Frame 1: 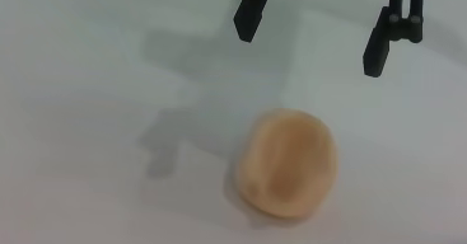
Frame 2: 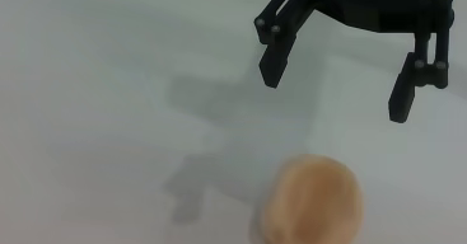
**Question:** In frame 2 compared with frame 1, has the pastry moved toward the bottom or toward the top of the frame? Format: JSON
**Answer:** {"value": "toward the bottom"}

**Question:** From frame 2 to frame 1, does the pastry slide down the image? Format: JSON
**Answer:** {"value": "no"}

